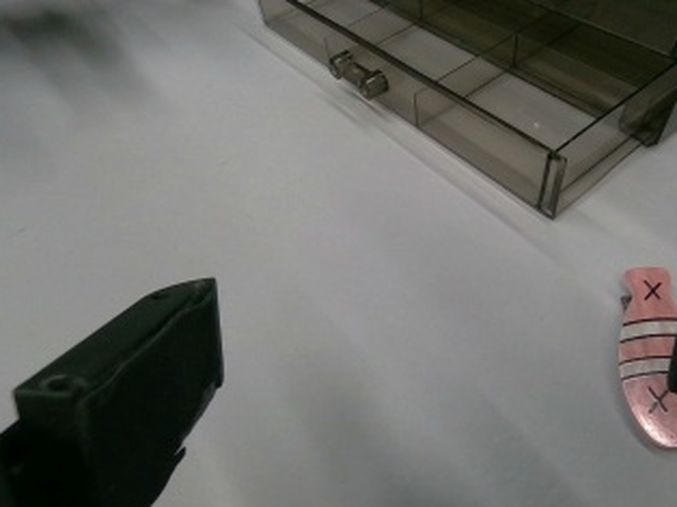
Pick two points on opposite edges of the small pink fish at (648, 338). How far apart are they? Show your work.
Real size ≈ 5.6 cm
Opposite edges: (637, 268), (665, 447)
Size in the image = √((665 − 637)² + (447 − 268)²) = 181 px
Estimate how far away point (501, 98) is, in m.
0.227
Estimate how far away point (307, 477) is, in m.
0.131
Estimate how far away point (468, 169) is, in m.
0.200
